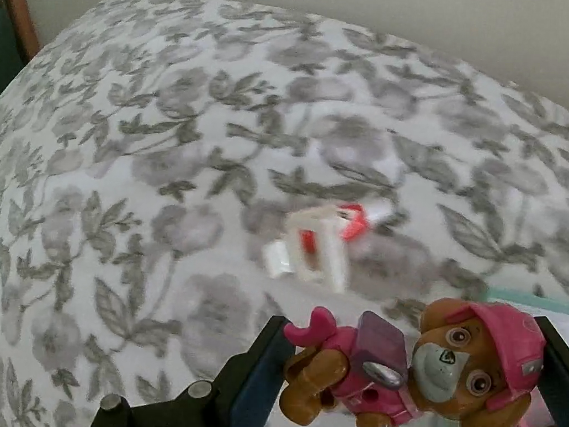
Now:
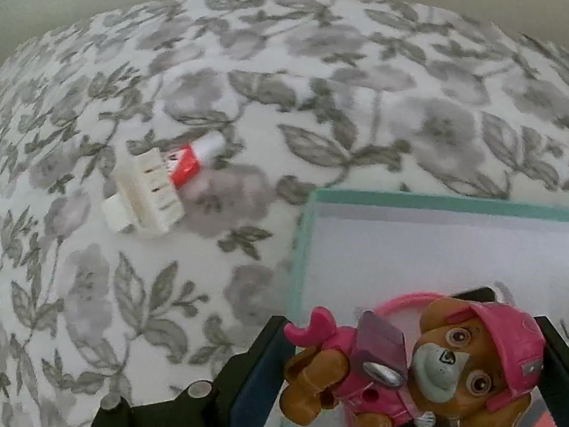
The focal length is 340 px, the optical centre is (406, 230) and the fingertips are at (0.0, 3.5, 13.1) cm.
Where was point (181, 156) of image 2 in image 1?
[354, 215]
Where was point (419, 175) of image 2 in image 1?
[549, 279]
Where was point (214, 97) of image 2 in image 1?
[376, 156]
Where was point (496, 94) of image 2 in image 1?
out of view
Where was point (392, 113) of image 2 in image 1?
[534, 218]
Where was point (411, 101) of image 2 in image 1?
[549, 211]
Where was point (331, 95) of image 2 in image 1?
[489, 190]
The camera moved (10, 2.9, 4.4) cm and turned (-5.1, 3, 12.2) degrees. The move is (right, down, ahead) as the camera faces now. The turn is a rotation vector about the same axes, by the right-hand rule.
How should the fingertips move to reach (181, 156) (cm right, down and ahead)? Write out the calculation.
Same point in image 1: (354, 215)
Lens distortion: too large to triangulate
Estimated depth: about 19.1 cm
Right of the camera: about -15.3 cm
Down from the camera: about -5.1 cm
Offset = (right, down, depth) - fingertips = (-15.3, -5.1, 19.1) - (0.0, 3.5, 13.1) = (-15.3, -8.6, 6.0) cm
Would closing now pinch that exact spot? no
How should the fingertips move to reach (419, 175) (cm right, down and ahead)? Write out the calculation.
Same point in image 1: (549, 279)
Lens distortion: too large to triangulate
Estimated depth: about 23.2 cm
Right of the camera = (x - centre x) * depth / focal length = (419 - 406) * 23.2 / 340 = 0.9 cm
Down from the camera = (y - centre y) * depth / focal length = (175 - 230) * 23.2 / 340 = -3.8 cm
Offset = (right, down, depth) - fingertips = (0.9, -3.8, 23.2) - (0.0, 3.5, 13.1) = (0.9, -7.3, 10.1) cm
Would closing now pinch that exact spot? no
